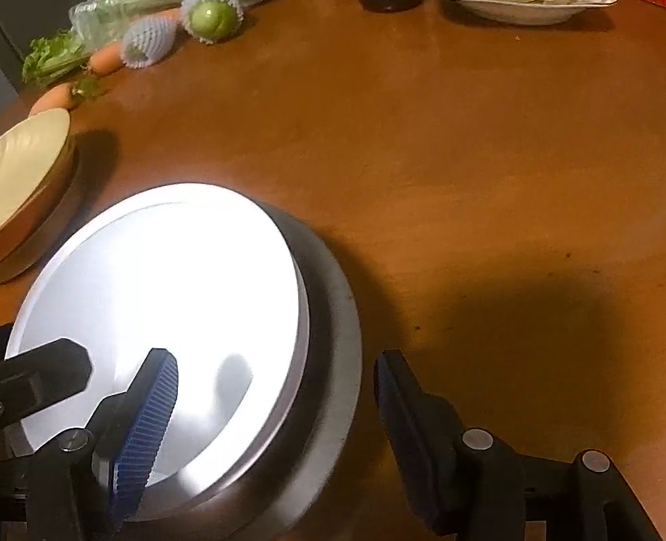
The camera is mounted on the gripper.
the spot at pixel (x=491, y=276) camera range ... 16.3 centimeters
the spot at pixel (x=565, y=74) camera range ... 22.8 centimeters
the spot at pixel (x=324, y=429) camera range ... 10.0 centimeters
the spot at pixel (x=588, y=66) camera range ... 22.8 centimeters
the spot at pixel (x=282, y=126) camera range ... 25.1 centimeters
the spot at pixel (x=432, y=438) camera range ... 8.0 centimeters
